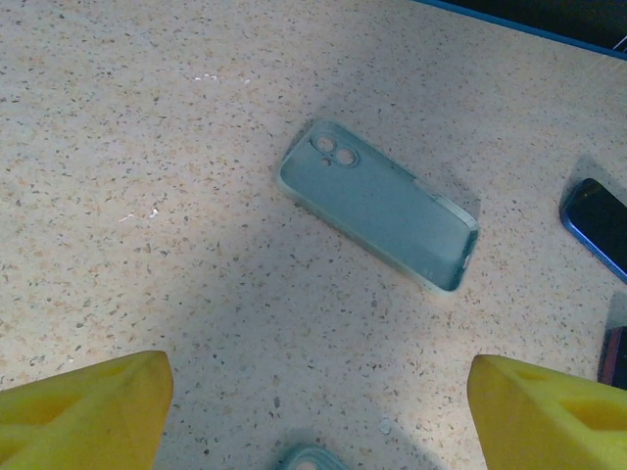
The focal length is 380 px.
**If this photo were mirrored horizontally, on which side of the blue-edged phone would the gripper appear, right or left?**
Right.

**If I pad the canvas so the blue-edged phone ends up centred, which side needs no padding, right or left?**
Left.

